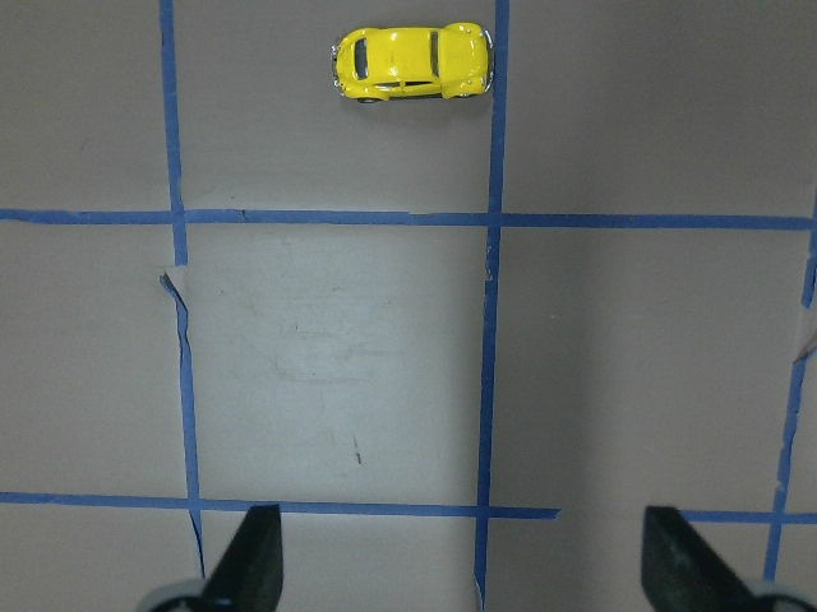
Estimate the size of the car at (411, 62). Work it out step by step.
Physical size: about 11.2 cm
Edge pixels: (332, 66), (492, 58)
Size in pixels = sqrt((492 - 332)^2 + (66 - 58)^2) = 160 px
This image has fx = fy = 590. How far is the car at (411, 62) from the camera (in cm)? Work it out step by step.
Depth = focal length * physical size / size in pixels = 590 * 11.2 / 160 = 41.3 cm
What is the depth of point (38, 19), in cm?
43.2
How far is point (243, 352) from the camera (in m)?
0.47
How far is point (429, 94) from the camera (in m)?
0.42
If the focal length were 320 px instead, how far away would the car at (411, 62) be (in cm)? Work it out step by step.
Depth = focal length * physical size / size in pixels = 320 * 11.2 / 160 = 22.4 cm
